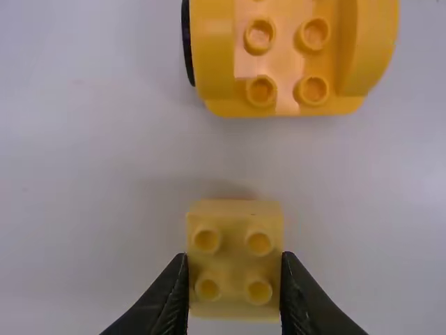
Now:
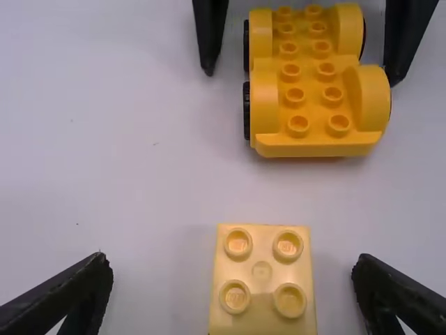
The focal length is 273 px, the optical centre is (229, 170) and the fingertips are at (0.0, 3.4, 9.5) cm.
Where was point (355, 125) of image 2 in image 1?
[335, 91]
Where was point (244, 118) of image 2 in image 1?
[186, 62]
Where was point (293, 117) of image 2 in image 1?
[254, 82]
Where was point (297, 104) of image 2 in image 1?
[261, 51]
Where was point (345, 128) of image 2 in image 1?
[320, 100]
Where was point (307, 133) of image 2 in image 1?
[270, 106]
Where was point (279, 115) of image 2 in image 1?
[235, 69]
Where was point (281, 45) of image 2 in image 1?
out of view
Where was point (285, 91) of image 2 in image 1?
[246, 23]
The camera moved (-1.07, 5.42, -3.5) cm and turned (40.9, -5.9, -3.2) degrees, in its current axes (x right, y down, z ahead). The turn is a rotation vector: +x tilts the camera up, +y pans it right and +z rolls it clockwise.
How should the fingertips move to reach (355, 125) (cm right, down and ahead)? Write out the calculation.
Same point in image 1: (335, 91)
Lens distortion: small
Without the rotation = (335, 91) rotated by (-40.9, 5.9, 3.2) degrees = (377, 305)
Shift in y = 305 - 125 = 180 px
Pixels from centre = 305 - 170 = 135 px
Depth = (focal length × move down - pixels from centre × move ahead) / shift = (273 × 5.42 - 135 × (-3.5)) / 180 = (1479.66 - (-472.5)) / 180 = 1952.16 / 180 = 10.8 cm
Right of the camera = (x - centre x) × depth / focal length = (355 - 229) × 10.8 / 273 = 5.0 cm
Down from the camera = (y - centre y) × depth / focal length = (125 - 170) × 10.8 / 273 = -1.8 cm
Offset = (right, down, depth) - fingertips = (5.0, -1.8, 10.8) - (0.0, 3.4, 9.5) = (5.0, -5.2, 1.3) cm
Is that point where the fingertips would close? no
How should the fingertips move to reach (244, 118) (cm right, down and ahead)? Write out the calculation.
Same point in image 1: (186, 62)
Lens distortion: small
Without the rotation = (186, 62) rotated by (-40.9, 5.9, 3.2) degrees = (216, 264)
Shift in y = 264 - 118 = 146 px
Pixels from centre = 264 - 170 = 94 px
Depth = (focal length × move down - pixels from centre × move ahead) / shift = (273 × 5.42 - 94 × (-3.5)) / 146 = (1479.66 - (-329)) / 146 = 1808.66 / 146 = 12.4 cm
Right of the camera = (x - centre x) × depth / focal length = (244 - 229) × 12.4 / 273 = 0.7 cm
Down from the camera = (y - centre y) × depth / focal length = (118 - 170) × 12.4 / 273 = -2.4 cm
Offset = (right, down, depth) - fingertips = (0.7, -2.4, 12.4) - (0.0, 3.4, 9.5) = (0.7, -5.8, 2.9) cm
Is that point where the fingertips would close? no
